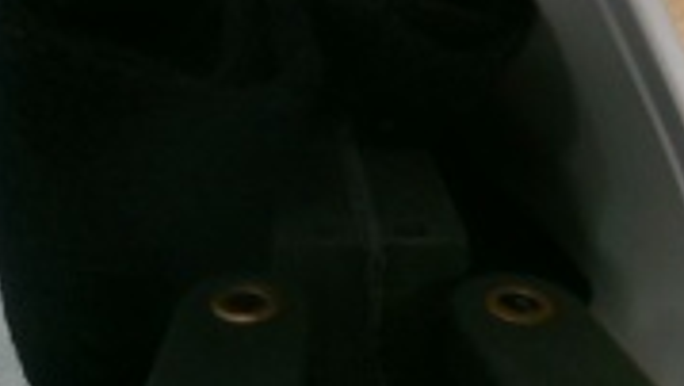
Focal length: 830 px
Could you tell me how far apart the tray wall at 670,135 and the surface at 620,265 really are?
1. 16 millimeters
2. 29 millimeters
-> 1. 16 millimeters
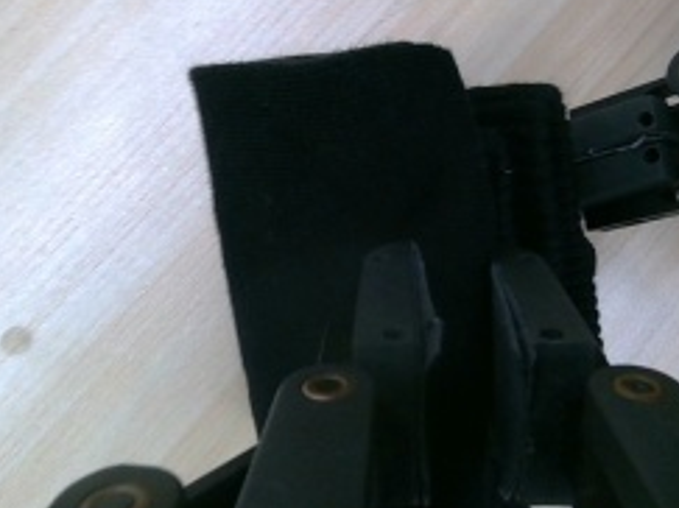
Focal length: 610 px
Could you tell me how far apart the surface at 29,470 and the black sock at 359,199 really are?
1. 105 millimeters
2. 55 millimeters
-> 1. 105 millimeters
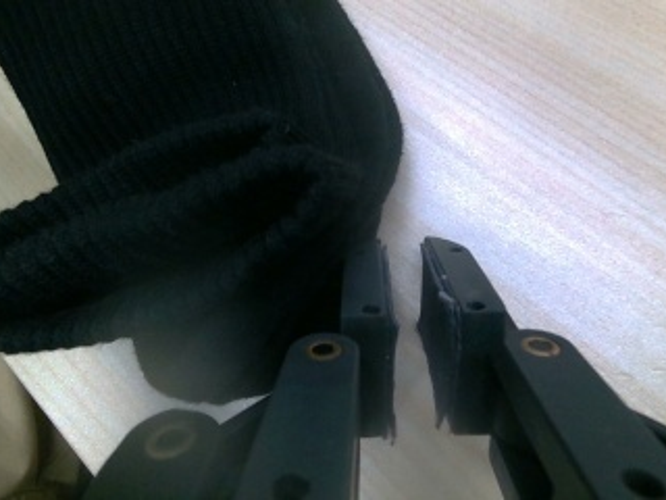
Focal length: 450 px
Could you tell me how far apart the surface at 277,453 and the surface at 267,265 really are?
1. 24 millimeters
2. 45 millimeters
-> 2. 45 millimeters
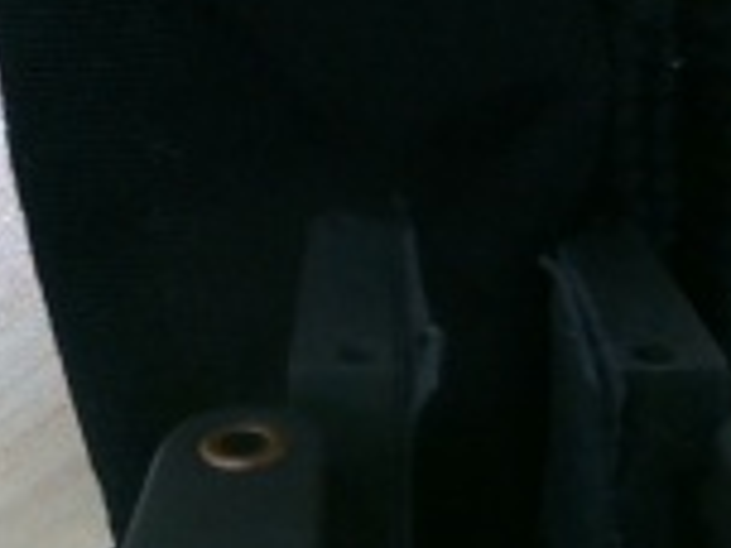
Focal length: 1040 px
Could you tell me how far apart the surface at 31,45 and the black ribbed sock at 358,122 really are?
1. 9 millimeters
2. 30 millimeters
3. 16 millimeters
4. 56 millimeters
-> 2. 30 millimeters
